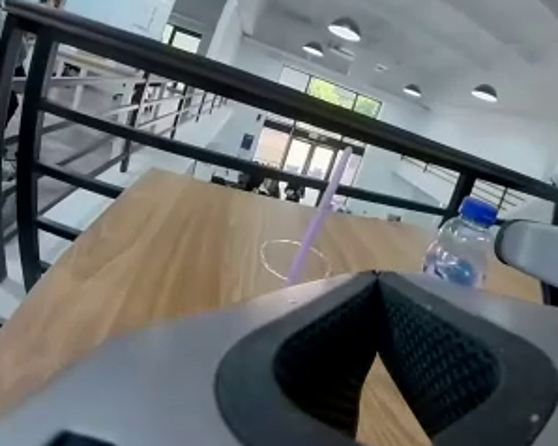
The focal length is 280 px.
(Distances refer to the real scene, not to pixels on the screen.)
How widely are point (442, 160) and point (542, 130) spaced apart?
6.536 m

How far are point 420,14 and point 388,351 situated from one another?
631.3 centimetres

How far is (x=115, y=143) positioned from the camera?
2.205 meters

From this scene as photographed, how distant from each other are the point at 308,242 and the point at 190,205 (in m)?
0.379

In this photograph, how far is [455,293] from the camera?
0.087m

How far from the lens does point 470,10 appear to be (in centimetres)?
327.7

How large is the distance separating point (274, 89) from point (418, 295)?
734 mm

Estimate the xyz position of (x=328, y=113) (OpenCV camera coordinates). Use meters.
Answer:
(0.130, -0.305, 0.752)

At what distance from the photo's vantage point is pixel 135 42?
644 millimetres

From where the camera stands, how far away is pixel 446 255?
26.7 cm

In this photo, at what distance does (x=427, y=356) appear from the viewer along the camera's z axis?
0.270 feet

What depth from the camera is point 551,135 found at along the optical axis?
165.58 inches

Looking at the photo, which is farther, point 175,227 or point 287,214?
point 287,214

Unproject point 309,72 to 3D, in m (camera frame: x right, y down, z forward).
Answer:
(0.657, -3.973, 6.874)

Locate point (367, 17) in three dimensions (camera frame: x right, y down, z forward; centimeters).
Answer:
(175.6, -453.2, 499.4)

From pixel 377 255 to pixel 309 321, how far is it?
0.533 metres

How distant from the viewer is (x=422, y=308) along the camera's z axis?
0.085 m

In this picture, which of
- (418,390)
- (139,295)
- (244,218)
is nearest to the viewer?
(418,390)

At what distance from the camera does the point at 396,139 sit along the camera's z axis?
0.808 metres

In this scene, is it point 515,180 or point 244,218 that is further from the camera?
point 515,180

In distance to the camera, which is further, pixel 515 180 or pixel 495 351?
pixel 515 180

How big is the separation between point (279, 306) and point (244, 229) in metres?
0.458

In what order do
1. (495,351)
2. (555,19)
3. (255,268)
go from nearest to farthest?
(495,351), (255,268), (555,19)
